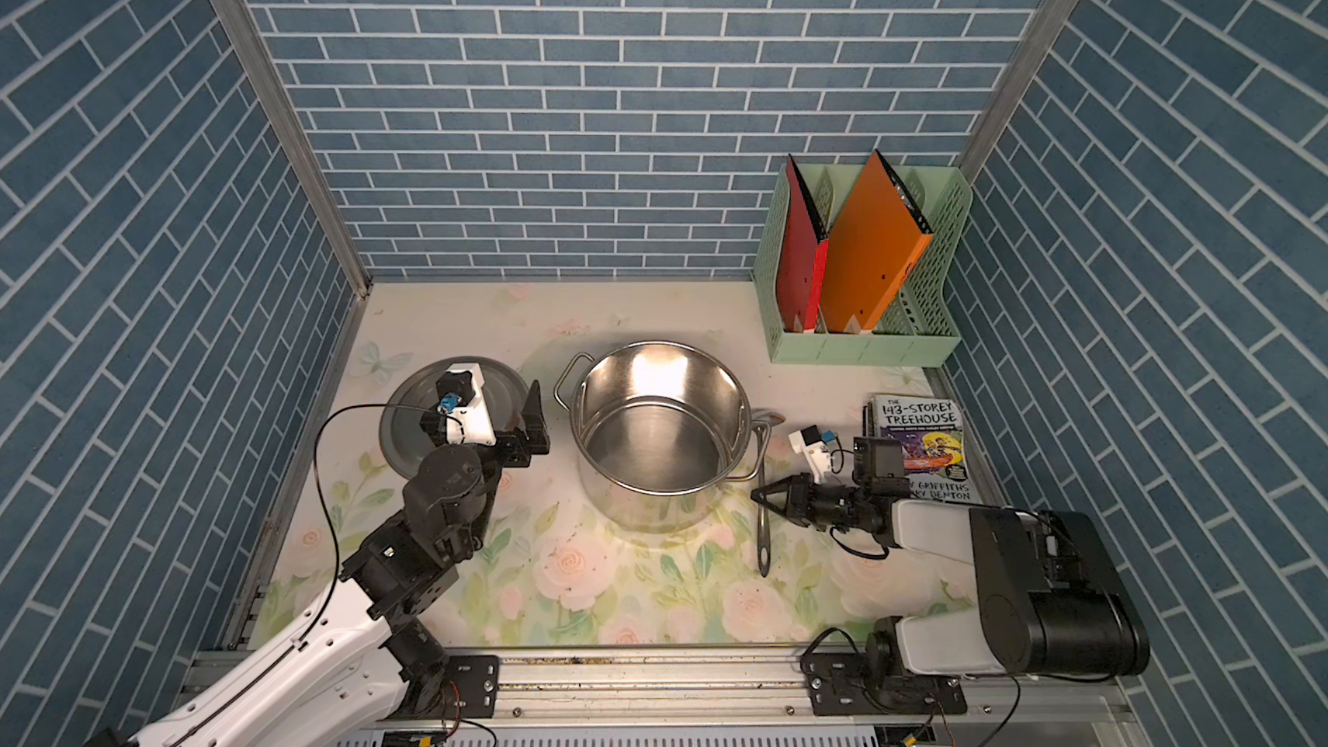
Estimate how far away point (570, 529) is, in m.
0.886
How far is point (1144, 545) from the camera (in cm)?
71.5
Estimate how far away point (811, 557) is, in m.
0.867
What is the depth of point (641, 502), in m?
0.853
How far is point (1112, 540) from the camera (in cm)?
75.9
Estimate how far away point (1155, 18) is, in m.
0.704
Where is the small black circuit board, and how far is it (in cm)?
(427, 746), 72.4 cm
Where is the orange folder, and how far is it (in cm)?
(865, 244), 103.9 cm
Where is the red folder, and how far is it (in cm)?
(806, 231), 88.8 cm
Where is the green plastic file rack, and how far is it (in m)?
(917, 325), 1.152 m
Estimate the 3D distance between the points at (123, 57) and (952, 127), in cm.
121.2
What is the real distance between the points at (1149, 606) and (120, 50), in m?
1.395
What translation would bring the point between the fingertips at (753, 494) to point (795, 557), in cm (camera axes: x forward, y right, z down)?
-3.0, 5.6, 8.8
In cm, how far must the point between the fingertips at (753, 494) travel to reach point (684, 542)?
13.0
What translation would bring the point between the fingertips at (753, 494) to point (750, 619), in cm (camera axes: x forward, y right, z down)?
-8.4, -2.4, 15.3
